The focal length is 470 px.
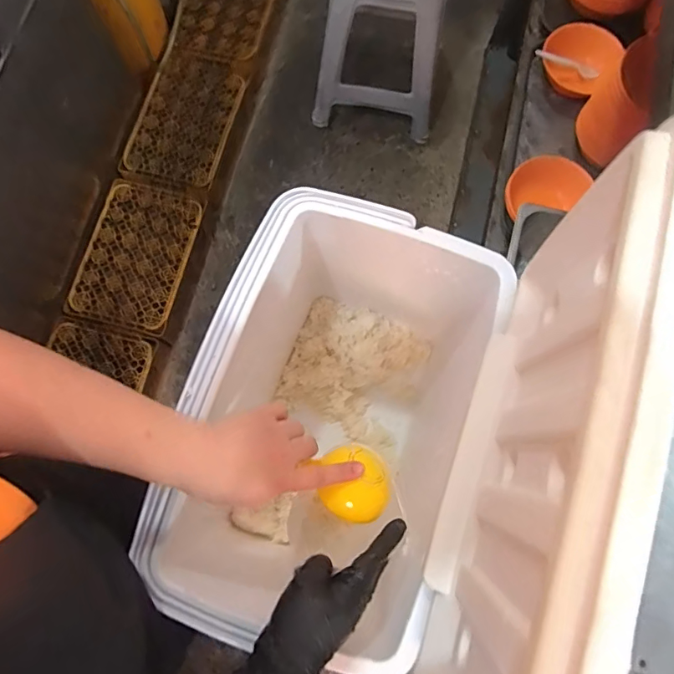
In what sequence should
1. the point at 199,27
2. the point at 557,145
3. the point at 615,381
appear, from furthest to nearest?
the point at 199,27
the point at 557,145
the point at 615,381

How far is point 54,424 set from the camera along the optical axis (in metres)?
0.32

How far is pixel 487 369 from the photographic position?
1.546 ft

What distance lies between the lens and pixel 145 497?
465 mm

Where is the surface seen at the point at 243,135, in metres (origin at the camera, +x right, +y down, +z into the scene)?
(-0.294, -0.635, 1.474)

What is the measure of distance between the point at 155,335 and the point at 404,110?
0.96 m

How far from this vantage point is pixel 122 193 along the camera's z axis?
131.4 cm

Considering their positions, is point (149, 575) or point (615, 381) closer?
point (615, 381)

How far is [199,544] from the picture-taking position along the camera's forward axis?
54.5cm

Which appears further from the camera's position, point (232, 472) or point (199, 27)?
point (199, 27)

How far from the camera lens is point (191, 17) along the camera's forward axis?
1.43 metres

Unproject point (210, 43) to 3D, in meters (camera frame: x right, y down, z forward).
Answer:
(-0.389, -0.902, 1.433)

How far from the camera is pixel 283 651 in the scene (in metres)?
0.37

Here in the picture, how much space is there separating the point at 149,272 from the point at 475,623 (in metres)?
1.16

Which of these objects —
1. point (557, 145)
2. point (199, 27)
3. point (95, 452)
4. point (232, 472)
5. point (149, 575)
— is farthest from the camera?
point (199, 27)

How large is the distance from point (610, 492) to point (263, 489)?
277 mm

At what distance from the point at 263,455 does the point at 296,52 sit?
5.374 feet

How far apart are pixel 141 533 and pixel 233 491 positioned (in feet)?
0.45

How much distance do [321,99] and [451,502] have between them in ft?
4.27

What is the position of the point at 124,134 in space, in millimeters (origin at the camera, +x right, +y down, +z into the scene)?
(-616, -587, 1351)

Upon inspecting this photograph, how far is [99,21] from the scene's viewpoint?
1196 mm

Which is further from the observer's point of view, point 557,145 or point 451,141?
point 451,141

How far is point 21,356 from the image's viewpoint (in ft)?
1.07
